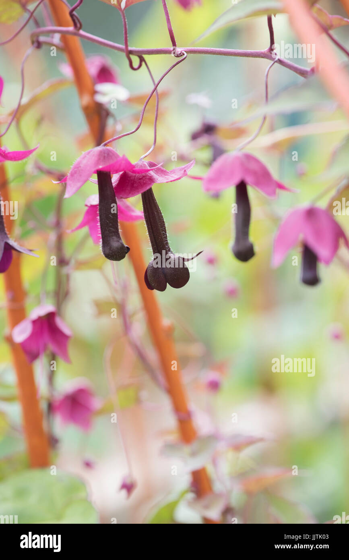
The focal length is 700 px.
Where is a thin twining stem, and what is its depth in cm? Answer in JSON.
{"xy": [169, 50], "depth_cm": 31.3}
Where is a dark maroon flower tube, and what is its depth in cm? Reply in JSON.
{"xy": [162, 251], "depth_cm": 31.6}
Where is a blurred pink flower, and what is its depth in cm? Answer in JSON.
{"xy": [240, 179], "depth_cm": 35.3}
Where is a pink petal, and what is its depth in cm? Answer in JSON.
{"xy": [147, 178], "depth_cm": 31.1}
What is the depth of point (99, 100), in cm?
40.8
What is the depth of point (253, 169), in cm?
35.4
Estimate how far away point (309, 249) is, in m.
0.41
